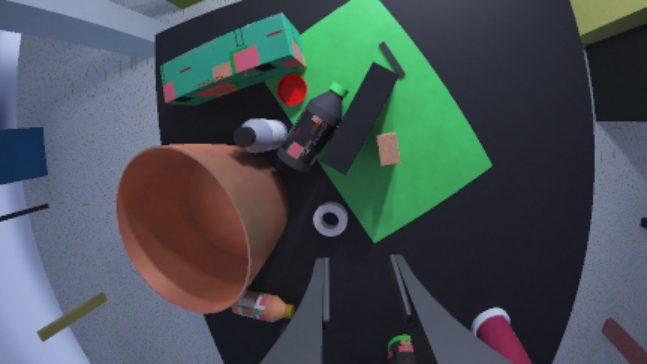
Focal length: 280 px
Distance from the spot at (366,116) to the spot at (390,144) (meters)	0.058
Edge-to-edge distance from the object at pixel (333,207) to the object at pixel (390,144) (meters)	0.106
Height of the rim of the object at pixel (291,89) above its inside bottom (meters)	0.008
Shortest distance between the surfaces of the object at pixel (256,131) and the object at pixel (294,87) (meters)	0.033
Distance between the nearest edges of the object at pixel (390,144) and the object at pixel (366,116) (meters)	0.012
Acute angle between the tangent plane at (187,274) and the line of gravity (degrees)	3
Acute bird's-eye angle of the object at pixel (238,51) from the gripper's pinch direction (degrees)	12
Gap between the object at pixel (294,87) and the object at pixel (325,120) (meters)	0.020
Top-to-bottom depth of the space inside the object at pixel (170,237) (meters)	0.192
